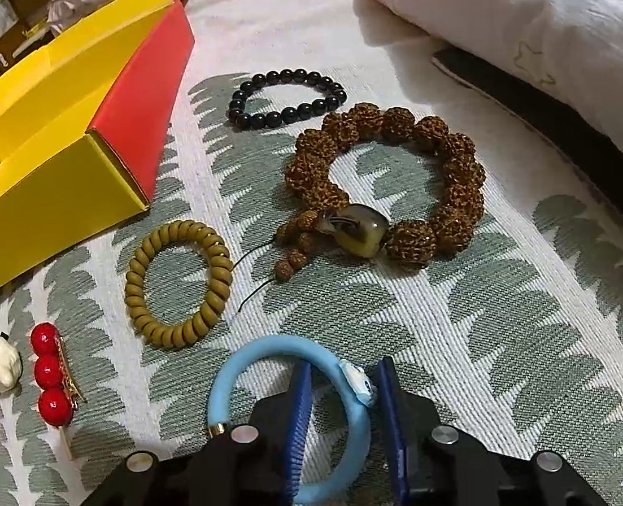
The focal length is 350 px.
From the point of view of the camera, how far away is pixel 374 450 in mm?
104

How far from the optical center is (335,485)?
98 mm

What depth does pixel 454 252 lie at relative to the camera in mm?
133

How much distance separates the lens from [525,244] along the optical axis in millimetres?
137

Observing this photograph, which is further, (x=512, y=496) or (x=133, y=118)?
(x=133, y=118)

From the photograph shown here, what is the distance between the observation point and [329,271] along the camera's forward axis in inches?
5.50

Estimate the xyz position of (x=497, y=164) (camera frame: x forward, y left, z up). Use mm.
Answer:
(166, -99, 50)

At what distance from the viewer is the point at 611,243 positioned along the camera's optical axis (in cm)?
13.1

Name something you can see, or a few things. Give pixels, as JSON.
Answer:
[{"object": "olive coil bracelet", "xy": [178, 284]}, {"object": "pale blue ring bracelet", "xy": [357, 437]}]

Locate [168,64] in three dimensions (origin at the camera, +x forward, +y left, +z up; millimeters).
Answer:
(220, 110, 142)

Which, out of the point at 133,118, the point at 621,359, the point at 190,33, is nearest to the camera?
the point at 621,359

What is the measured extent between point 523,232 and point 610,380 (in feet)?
0.257

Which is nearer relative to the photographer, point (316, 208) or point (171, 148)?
point (316, 208)

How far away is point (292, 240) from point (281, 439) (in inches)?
3.43

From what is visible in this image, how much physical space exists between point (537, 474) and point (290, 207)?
0.459 ft

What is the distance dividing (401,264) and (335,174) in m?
0.061

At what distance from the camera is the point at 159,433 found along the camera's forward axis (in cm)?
12.3

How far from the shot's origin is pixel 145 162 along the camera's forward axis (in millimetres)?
164
